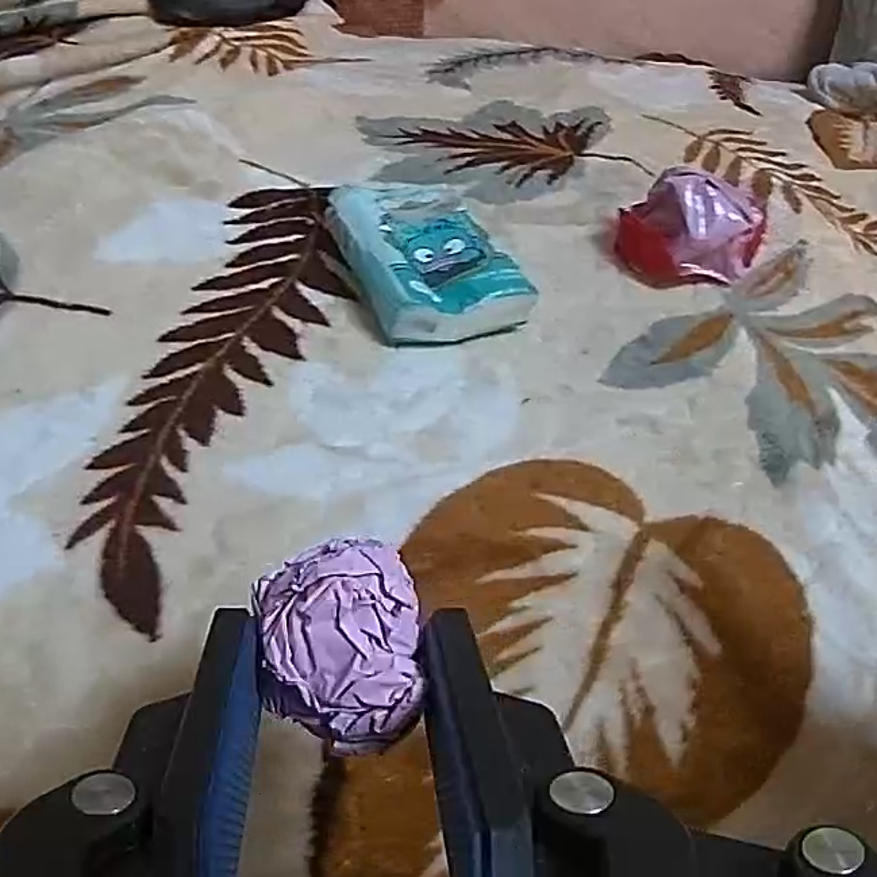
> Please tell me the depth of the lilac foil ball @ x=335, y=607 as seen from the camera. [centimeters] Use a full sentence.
The lilac foil ball @ x=335, y=607 is at a depth of 11.3 cm.
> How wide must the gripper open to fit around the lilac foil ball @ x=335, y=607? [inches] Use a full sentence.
The physical width of the lilac foil ball @ x=335, y=607 comes out to 0.9 in.
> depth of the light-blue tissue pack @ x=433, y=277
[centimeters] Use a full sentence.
The light-blue tissue pack @ x=433, y=277 appears at a camera distance of 28.0 cm.
